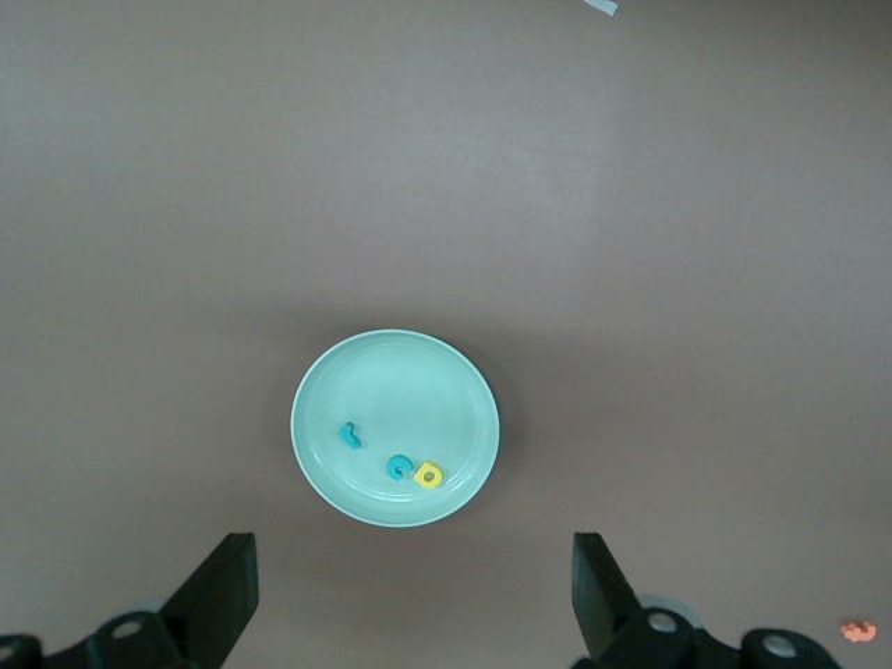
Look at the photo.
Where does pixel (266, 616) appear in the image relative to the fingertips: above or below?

below

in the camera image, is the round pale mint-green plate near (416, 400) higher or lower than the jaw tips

higher

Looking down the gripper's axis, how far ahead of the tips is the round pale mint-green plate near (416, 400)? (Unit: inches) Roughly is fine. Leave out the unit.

14

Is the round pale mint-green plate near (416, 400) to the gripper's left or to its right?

left

